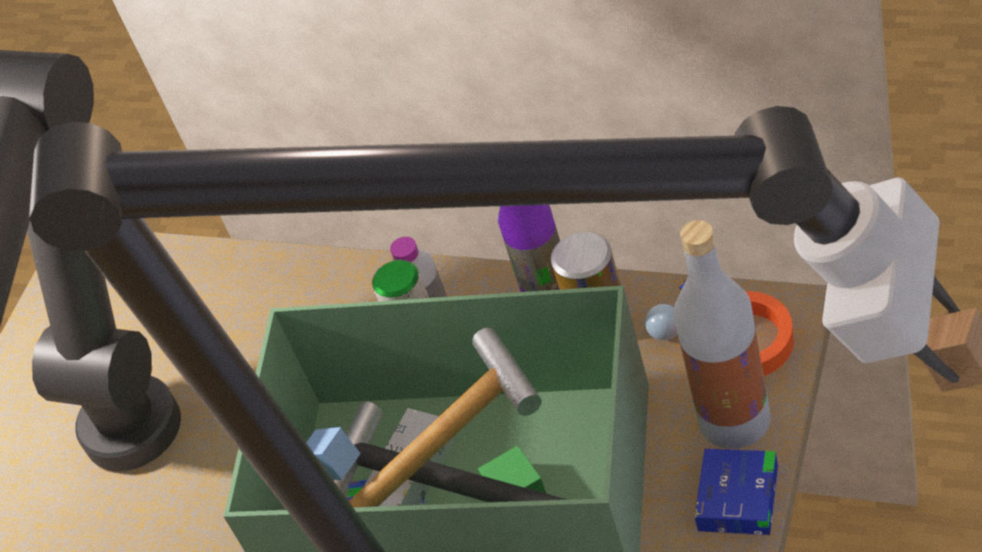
[request] For the cube near 957,347 and the block near 334,451, which is farther from the camera?
[reply] The block
[request] Checking: how far is the ball near 661,322 from my camera right now?
[reply] 6.4 ft
[request] So how far away from us is the point at 24,250 in this picture?
[reply] 12.0 ft
